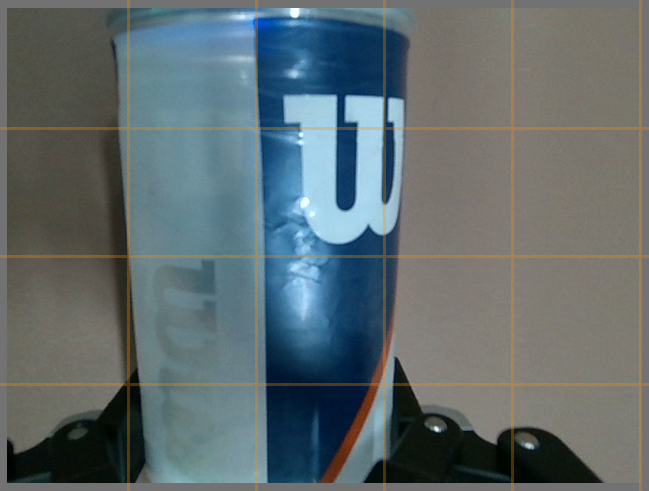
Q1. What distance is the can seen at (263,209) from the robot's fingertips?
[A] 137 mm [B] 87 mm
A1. B

